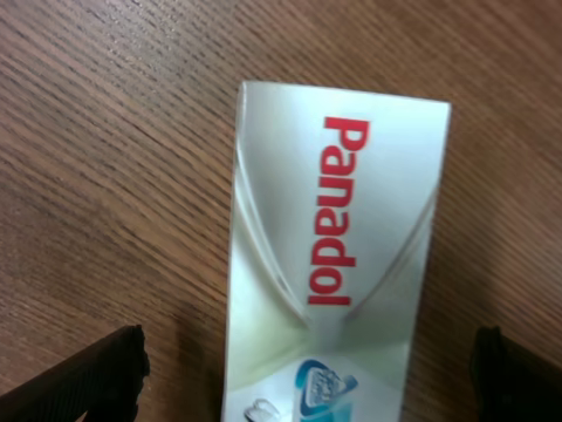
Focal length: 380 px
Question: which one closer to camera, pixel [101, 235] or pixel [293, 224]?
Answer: pixel [293, 224]

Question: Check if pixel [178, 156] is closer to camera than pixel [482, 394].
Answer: no

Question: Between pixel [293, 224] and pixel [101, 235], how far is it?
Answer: 6.1 centimetres

